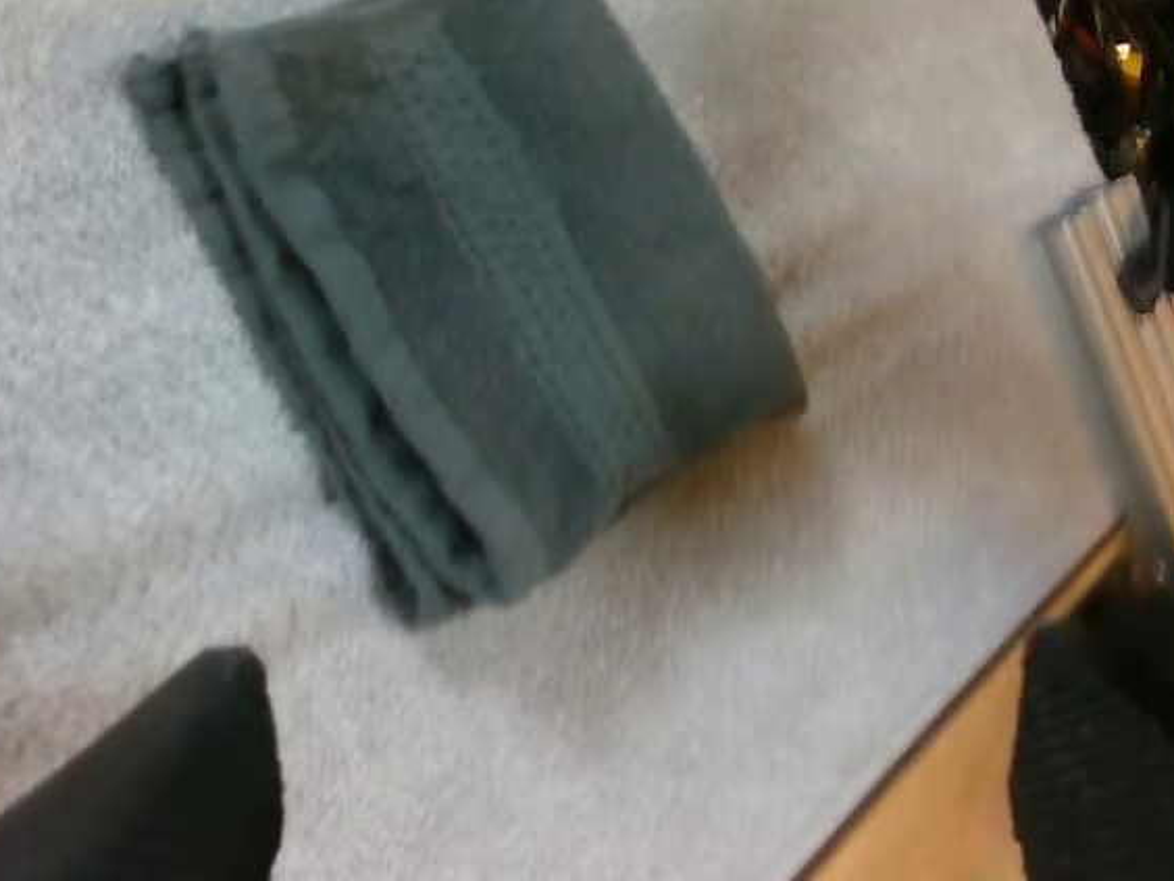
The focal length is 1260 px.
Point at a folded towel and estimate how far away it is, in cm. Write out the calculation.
Location: (469, 298)
Edge pixels: (340, 3), (619, 510)
Apparent span = sqrt((619 - 340)^2 + (510 - 3)^2) = 579 px
Real span: about 14.0 cm
Distance = focal length * real span / apparent span = 1260 * 14.0 / 579 = 30.5 cm
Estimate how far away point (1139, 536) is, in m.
0.519
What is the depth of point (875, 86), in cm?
45.4
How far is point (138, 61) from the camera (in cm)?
28.0
